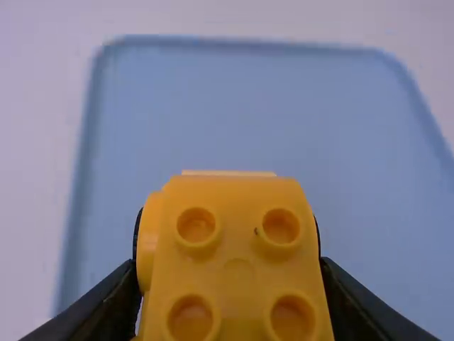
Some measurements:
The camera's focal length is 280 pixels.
Pointing the fingers straight at the tray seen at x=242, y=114 calls for a shift of one centimetre right and two centimetres up.
The gap from the gripper tips to the taxi is around three centimetres.
Along where the gripper points, the separation between its tips and the tray is fourteen centimetres.
